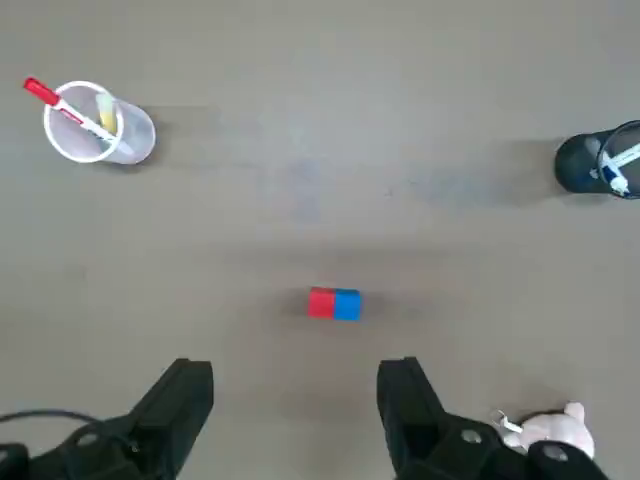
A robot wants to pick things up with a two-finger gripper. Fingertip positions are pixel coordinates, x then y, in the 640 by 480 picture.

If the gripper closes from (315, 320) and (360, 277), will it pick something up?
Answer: Yes

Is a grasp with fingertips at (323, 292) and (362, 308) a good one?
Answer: No

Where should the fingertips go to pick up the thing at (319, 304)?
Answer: [[333, 319], [335, 281]]

